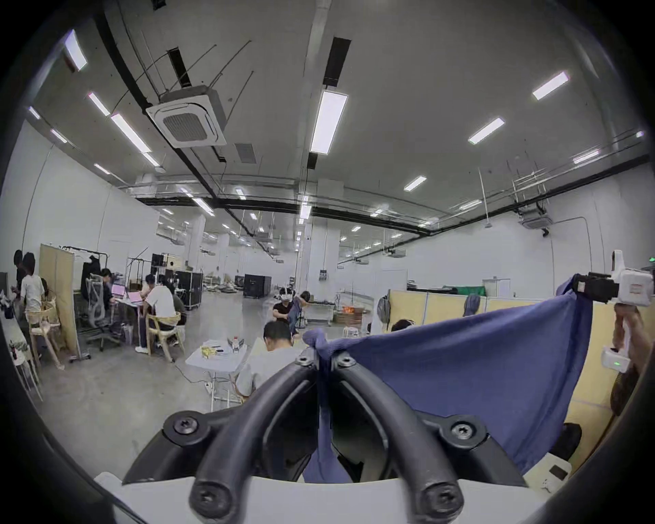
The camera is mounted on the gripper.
From where the picture was taken, pixel [210, 393] is about 5.3 feet away.
The camera is separated from pixel [358, 239] by 27.6 feet.
Weighing pixel [179, 152] against pixel [307, 188] for camera distance, the nearer is pixel [179, 152].
In this image, the depth of pixel [342, 319] is roughly 21.0 feet.
In camera coordinates, pixel [229, 147] has a depth of 16.3 feet.
